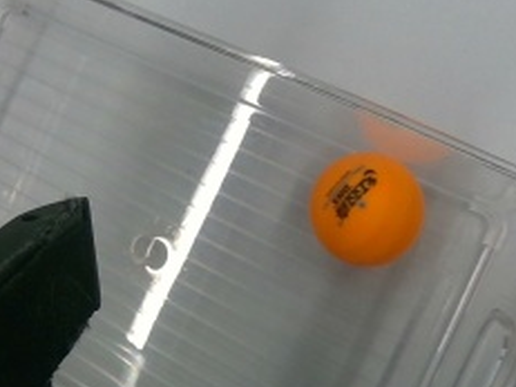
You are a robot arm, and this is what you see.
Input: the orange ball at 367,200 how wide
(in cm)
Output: Something like 3.9 cm.
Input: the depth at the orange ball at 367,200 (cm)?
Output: It's about 15.7 cm away.
